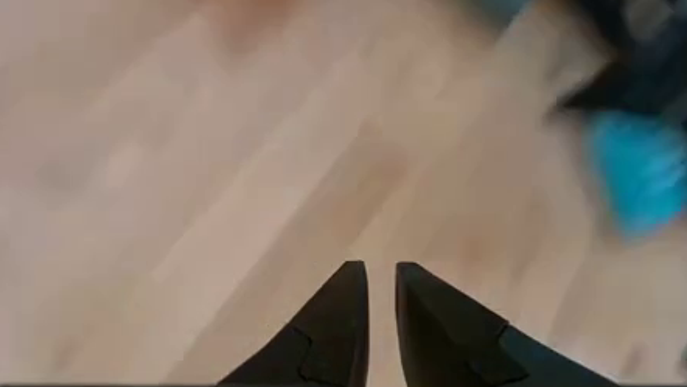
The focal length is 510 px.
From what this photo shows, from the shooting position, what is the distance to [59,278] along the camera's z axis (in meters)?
0.27

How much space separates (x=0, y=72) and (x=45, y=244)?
100 mm

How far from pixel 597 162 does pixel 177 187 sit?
0.40 meters

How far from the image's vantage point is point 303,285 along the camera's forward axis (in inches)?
13.12

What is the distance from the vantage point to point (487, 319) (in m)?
0.07

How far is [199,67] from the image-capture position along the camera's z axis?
1.084 ft

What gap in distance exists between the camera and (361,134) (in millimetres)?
379

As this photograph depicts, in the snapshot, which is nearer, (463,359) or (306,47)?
(463,359)

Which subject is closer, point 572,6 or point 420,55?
point 420,55

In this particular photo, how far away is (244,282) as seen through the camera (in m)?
0.32

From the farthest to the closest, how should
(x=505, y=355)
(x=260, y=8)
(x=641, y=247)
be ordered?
(x=641, y=247), (x=260, y=8), (x=505, y=355)

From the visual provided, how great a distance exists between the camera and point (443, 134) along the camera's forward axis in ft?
1.37

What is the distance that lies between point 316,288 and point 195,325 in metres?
0.08

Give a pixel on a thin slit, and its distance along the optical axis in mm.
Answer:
(380, 282), 360 mm

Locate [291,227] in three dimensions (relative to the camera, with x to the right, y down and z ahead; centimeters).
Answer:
(-3.5, 2.3, 33.7)

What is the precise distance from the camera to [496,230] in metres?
0.42

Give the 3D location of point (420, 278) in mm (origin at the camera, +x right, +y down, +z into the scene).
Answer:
(14, 16, 94)
